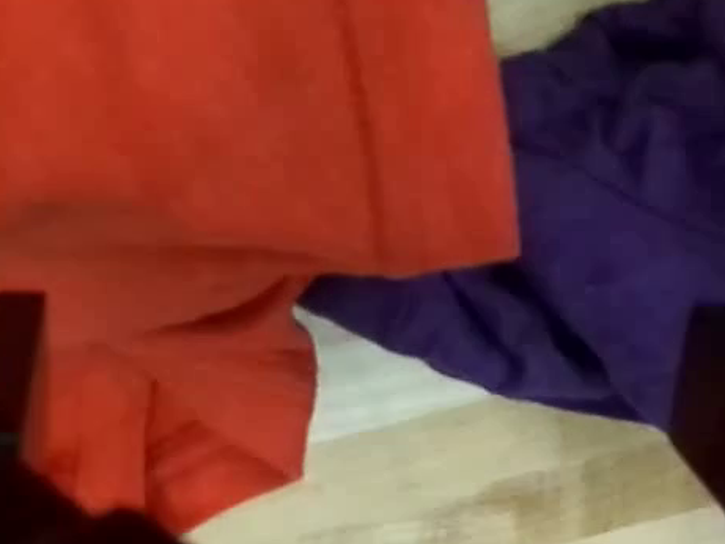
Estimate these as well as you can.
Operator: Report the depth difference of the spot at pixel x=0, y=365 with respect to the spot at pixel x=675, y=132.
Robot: -10.6 cm
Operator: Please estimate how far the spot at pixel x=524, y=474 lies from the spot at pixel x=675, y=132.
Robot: 11.9 cm
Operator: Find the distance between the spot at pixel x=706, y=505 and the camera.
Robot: 34.0 cm
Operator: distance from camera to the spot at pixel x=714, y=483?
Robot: 16.2 cm
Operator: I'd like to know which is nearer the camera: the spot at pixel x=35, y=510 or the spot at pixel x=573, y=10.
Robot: the spot at pixel x=35, y=510
